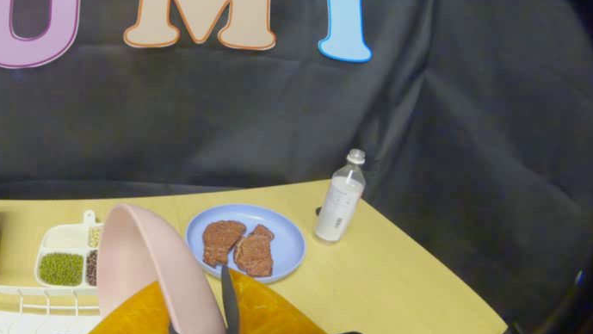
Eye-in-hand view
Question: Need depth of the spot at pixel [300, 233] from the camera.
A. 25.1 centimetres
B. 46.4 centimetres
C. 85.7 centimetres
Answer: B

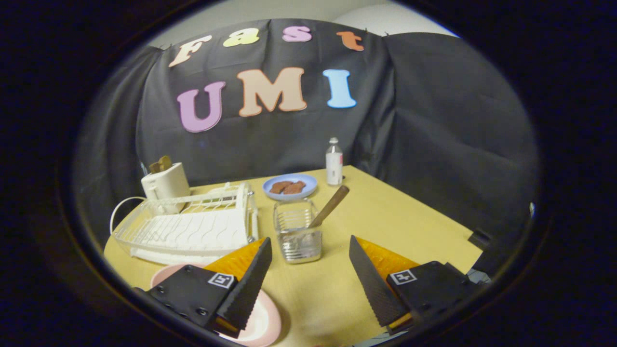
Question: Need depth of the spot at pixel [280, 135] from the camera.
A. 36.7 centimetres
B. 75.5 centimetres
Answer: B

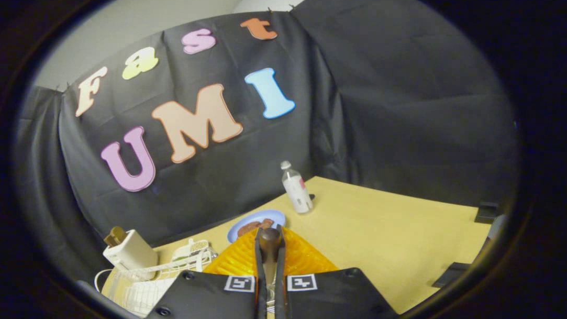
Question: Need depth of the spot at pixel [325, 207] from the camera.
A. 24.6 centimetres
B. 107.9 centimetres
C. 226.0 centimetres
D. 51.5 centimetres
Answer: D

